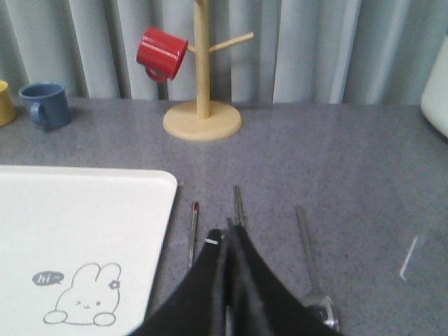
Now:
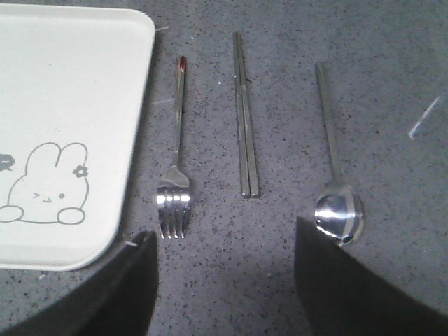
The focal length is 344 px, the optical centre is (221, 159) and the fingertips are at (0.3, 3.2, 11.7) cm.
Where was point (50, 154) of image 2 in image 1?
[91, 271]
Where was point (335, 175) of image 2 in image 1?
[315, 288]
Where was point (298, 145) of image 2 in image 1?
[285, 265]
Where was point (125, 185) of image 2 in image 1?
[149, 293]
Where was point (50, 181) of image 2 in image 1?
[90, 292]
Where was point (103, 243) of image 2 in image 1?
out of view
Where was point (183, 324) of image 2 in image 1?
out of view
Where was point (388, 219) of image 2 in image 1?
[361, 323]
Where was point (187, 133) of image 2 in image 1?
[198, 255]
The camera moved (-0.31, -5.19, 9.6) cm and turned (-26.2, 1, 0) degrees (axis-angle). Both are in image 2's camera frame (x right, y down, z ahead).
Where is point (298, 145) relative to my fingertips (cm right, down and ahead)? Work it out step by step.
In image 1: (285, 265)
Lens distortion: small
Corrected for the turn = (285, 265) rotated by (26.2, -1, 0) degrees = (277, 104)
Disparity in y = 104 - 145 = -41 px
Pixels from centre = 104 - 159 = -55 px
Depth = (focal length · move down - pixels from centre · move ahead) / disparity = (344 · (-5.19) - (-55) · 9.6) / (-41) = (-1785.36 - (-528)) / (-41) = -1257.36 / (-41) = 30.7 cm
Right of the camera = (x - centre x) · depth / focal length = (298 - 221) · 30.7 / 344 = 6.9 cm
Down from the camera = (y - centre y) · depth / focal length = (145 - 159) · 30.7 / 344 = -1.2 cm
From the fingertips = (right, down, depth) - fingertips = (6.9, -1.2, 30.7) - (0.3, 3.2, 11.7) = (6.6, -4.4, 19.0) cm
Between the fingers? no
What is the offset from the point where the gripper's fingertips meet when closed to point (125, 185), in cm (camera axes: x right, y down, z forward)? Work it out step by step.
In image 1: (149, 293)
Lens distortion: small
Corrected for the turn = (149, 293) rotated by (26.2, -1, 0) degrees = (148, 130)
Disparity in y = 130 - 185 = -55 px
Pixels from centre = 130 - 159 = -29 px
Depth = (focal length · move down - pixels from centre · move ahead) / disparity = (344 · (-5.19) - (-29) · 9.6) / (-55) = (-1785.36 - (-278.4)) / (-55) = -1506.96 / (-55) = 27.4 cm
Right of the camera = (x - centre x) · depth / focal length = (125 - 221) · 27.4 / 344 = -7.6 cm
Down from the camera = (y - centre y) · depth / focal length = (185 - 159) · 27.4 / 344 = 2.1 cm
From the fingertips = (right, down, depth) - fingertips = (-7.6, 2.1, 27.4) - (0.3, 3.2, 11.7) = (-7.9, -1.1, 15.7) cm
Between the fingers? no
